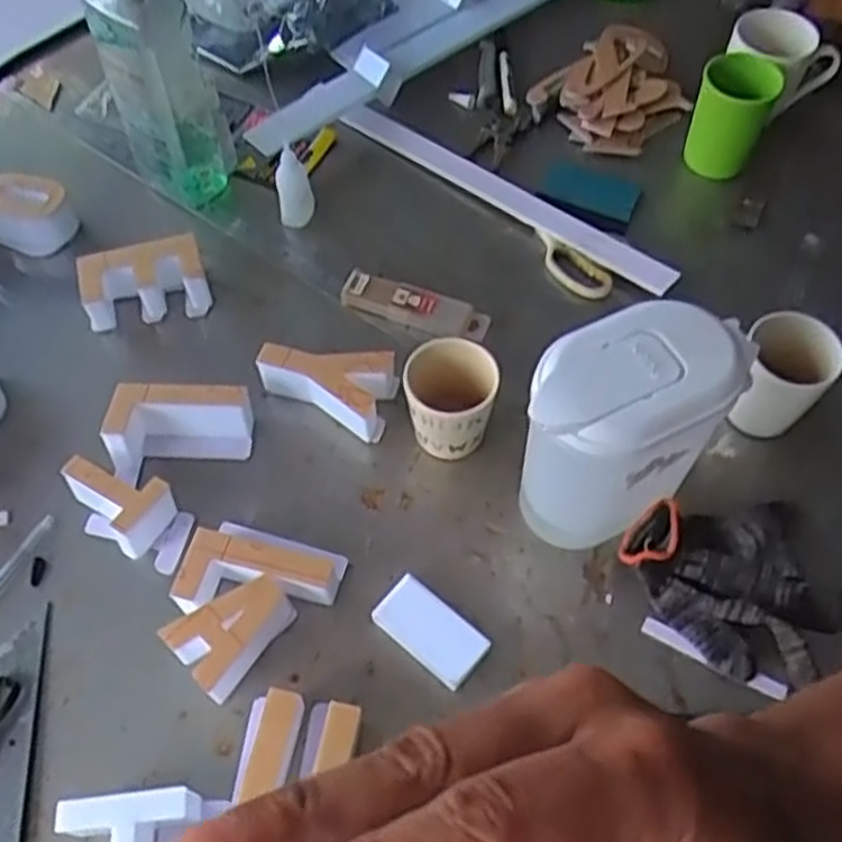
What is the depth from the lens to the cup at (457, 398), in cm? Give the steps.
Edge pixels: (451, 337), (451, 460)
Physical size across the line of sight: about 10.2 cm
Apparent size = 460 - 337 = 123 px
Focal length: about 850 px
Depth = focal length * physical size / apparent size = 850 * 10.2 / 123 = 70.5 cm
